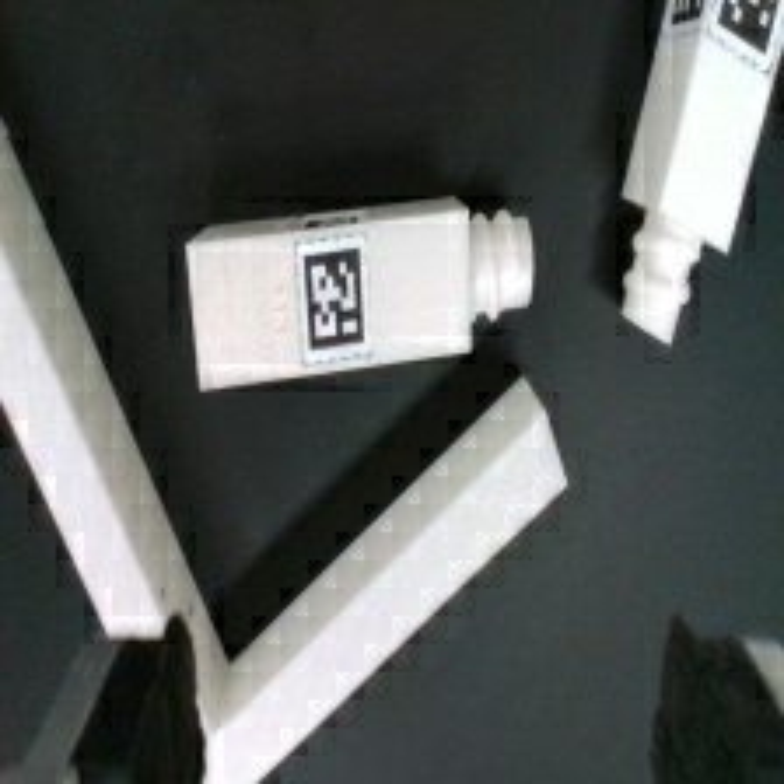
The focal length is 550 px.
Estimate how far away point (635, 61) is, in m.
0.225
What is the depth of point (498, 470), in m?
0.214
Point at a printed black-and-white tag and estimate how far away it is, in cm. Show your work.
Location: (330, 274)
Edges: (302, 301), (365, 297)
Size in pixels = sqrt((365 - 302)^2 + (301 - 297)^2) = 63 px
Physical size ≈ 2.3 cm
Distance from the camera = focal length * physical size / size in pixels = 550 * 2.3 / 63 = 20.1 cm
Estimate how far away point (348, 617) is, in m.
0.219
